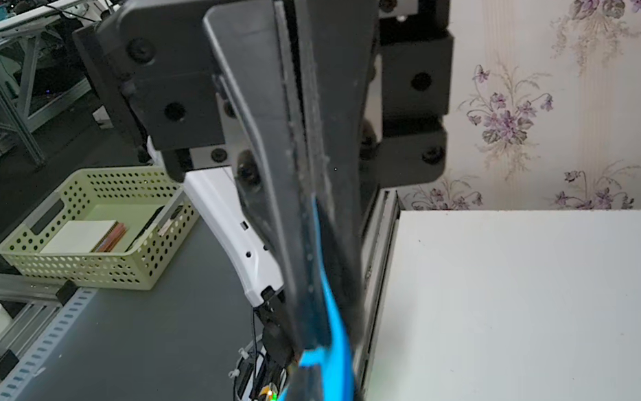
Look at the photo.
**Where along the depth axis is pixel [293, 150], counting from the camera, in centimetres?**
Somewhere near 9.6 centimetres.

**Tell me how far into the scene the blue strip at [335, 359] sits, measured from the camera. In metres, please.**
Its depth is about 0.079 metres.

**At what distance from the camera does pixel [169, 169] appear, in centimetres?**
Roughly 16.3 centimetres from the viewpoint.

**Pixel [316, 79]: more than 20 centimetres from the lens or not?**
No

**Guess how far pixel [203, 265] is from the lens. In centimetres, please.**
75.4 centimetres, roughly.

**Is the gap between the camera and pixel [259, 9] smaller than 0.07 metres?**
No

